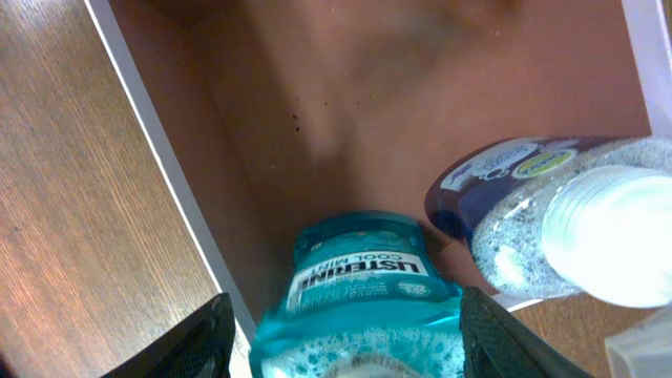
From the fingertips, the distance to the blue mouthwash bottle comes to 1.7cm.
From the fingertips, the distance to the white cap at x=607, y=218 comes to 8.5cm.
